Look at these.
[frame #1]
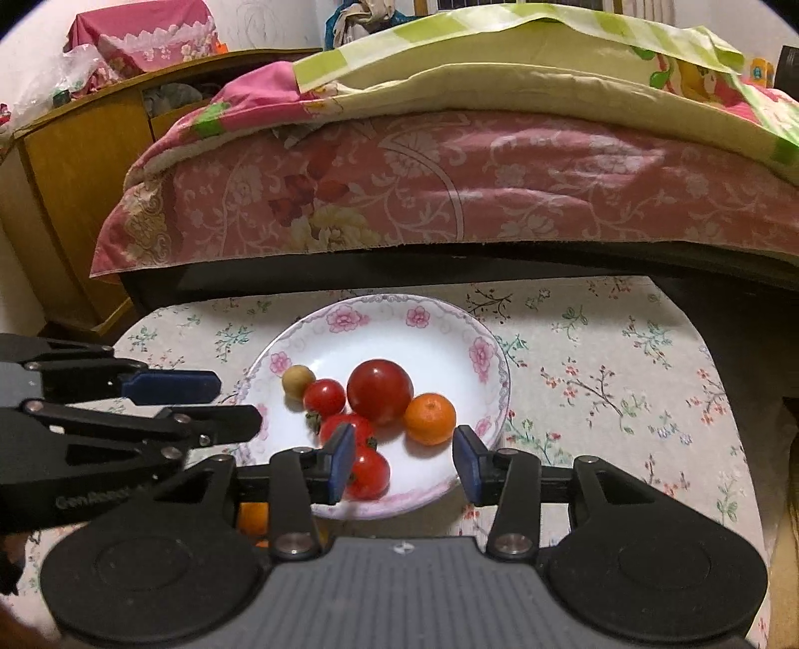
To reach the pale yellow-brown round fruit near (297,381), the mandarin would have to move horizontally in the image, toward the left.
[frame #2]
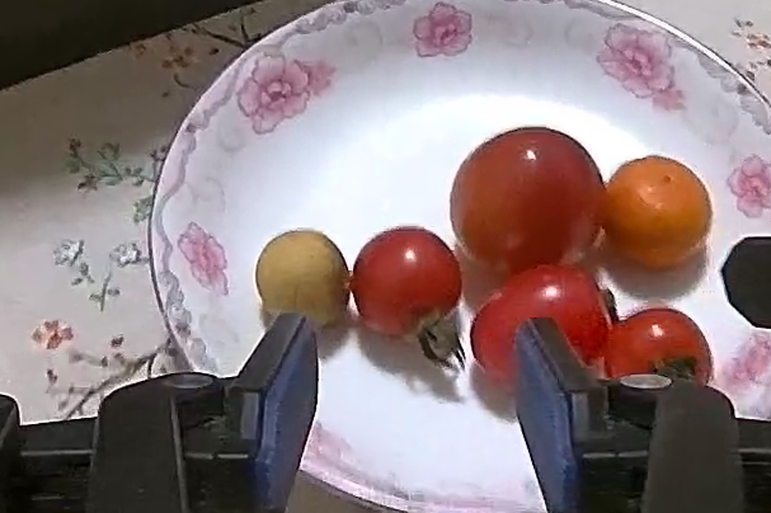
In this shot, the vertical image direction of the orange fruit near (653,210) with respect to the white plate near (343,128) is down.
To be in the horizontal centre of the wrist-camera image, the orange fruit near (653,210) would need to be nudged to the left.
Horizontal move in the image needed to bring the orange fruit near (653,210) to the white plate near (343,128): left.
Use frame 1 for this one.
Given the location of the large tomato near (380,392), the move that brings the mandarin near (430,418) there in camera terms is 2.9 cm to the left, 1.5 cm up and 0.8 cm forward.
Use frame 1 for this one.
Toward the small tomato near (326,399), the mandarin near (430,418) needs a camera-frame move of 6.7 cm to the left, 0.8 cm up and 2.3 cm forward.
